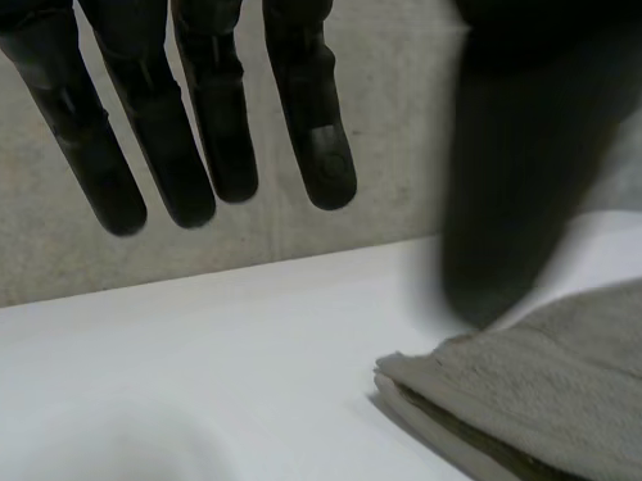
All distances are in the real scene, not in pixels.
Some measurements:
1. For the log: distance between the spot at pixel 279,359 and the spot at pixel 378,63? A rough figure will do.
51 cm
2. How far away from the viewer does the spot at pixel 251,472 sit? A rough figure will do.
23 cm
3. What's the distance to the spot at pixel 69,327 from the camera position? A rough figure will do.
47 cm
